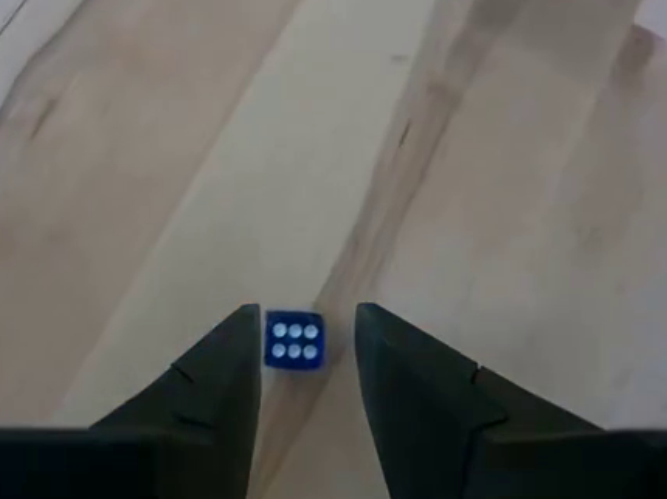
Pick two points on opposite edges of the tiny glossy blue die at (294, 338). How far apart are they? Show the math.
True span: about 1.3 cm
Opposite edges: (293, 369), (296, 312)
Span in pixels = sqrt((296 - 293)^2 + (369 - 312)^2) = 57 px
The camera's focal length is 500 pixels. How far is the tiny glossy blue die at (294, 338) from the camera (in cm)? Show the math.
Depth = focal length * true span / span in pixels = 500 * 1.3 / 57 = 11.4 cm
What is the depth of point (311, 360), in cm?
11.6
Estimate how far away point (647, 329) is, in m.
0.131
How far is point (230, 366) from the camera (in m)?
0.074
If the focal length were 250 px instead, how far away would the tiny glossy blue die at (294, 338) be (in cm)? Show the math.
Depth = focal length * true span / span in pixels = 250 * 1.3 / 57 = 5.7 cm
